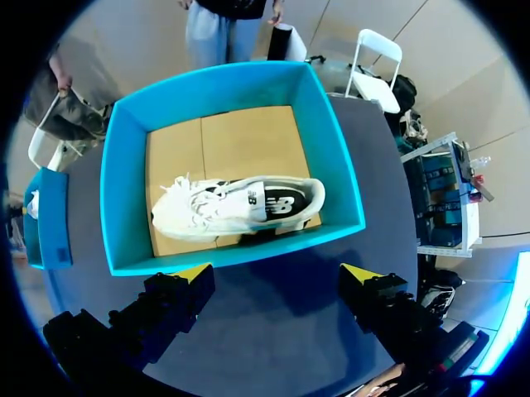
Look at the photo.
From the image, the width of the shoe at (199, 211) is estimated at 0.077 m.
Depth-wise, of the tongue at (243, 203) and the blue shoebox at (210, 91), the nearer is the tongue.
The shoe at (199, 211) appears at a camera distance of 0.233 m.
